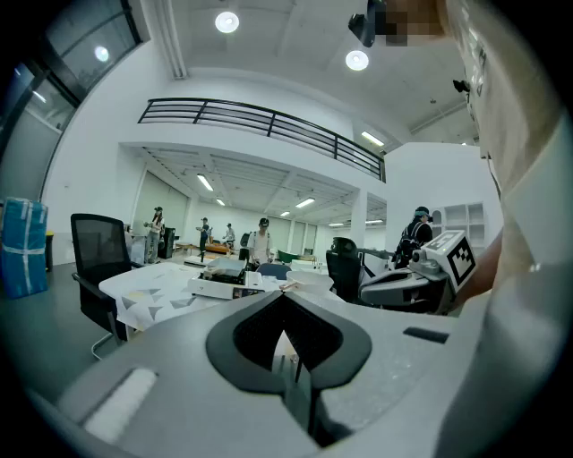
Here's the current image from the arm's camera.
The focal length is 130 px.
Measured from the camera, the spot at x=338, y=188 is 3.43 metres away.
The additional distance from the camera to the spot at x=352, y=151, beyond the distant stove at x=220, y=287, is 2.41 metres.
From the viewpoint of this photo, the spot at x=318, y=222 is 5.72 metres away.
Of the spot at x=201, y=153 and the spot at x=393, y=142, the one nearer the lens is the spot at x=201, y=153.
